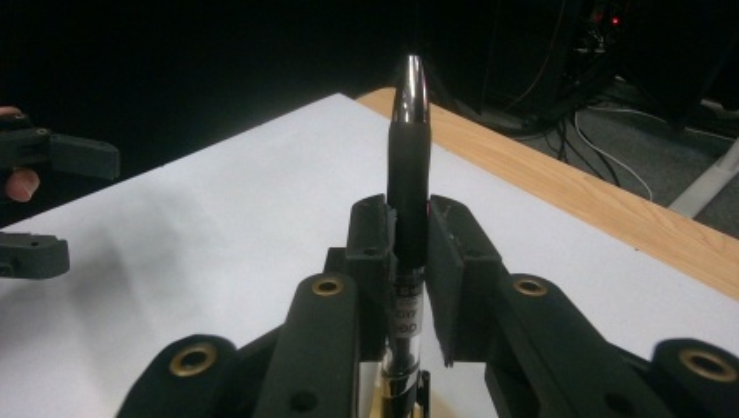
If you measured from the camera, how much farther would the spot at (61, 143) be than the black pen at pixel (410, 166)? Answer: 16.6 centimetres
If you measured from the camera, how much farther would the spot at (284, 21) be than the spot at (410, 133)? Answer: 69.1 centimetres
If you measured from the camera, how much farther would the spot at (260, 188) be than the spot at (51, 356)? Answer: 12.5 centimetres
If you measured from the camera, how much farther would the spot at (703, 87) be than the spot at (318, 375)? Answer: 119.2 centimetres
